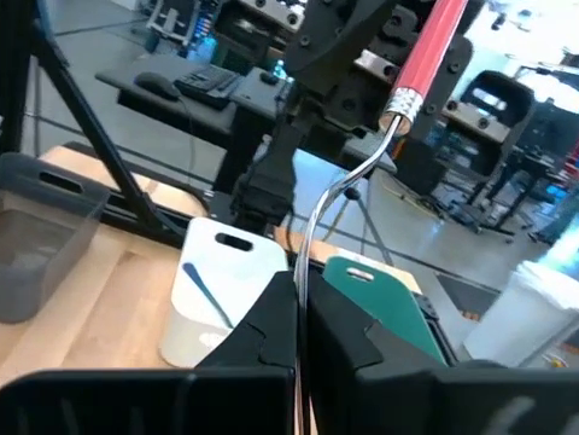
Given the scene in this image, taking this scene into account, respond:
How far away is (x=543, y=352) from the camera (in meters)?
2.200

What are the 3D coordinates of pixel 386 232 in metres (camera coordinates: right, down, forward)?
(0.823, 0.131, 3.401)

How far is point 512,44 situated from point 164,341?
566.6 cm

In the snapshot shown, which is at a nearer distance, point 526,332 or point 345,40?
point 345,40

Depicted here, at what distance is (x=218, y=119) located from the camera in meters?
1.016

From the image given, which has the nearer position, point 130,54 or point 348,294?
point 348,294

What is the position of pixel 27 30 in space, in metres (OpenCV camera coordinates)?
(-0.304, -0.216, 0.431)

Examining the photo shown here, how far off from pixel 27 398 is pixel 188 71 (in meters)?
1.267

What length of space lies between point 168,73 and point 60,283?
0.815m

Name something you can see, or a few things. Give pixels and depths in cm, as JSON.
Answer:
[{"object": "red handle", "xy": [430, 48], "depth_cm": 13.1}]

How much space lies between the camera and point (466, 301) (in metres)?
2.927

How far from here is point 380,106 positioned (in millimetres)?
234

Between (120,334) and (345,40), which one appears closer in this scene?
(345,40)

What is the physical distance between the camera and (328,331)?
0.236ft

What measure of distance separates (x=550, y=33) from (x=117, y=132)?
4923 mm

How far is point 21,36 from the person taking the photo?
1.425 ft

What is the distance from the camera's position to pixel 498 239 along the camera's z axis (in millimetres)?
4634

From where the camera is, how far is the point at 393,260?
2988mm
